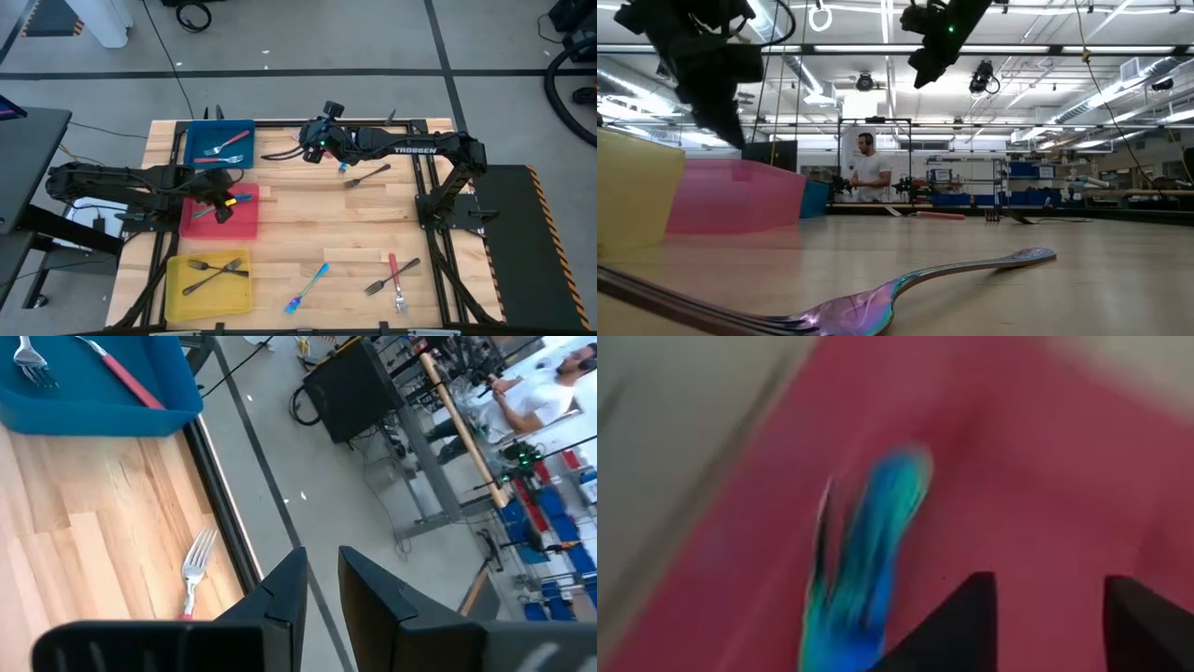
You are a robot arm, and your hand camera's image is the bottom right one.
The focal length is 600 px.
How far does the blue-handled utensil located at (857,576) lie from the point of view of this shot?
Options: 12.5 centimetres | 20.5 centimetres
20.5 centimetres
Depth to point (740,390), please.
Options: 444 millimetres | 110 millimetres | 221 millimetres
221 millimetres
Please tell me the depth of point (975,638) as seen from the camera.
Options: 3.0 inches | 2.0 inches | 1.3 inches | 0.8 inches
3.0 inches
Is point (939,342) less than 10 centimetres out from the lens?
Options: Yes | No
No
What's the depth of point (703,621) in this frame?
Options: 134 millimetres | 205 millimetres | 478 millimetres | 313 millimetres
205 millimetres
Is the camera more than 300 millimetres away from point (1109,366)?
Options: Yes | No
No
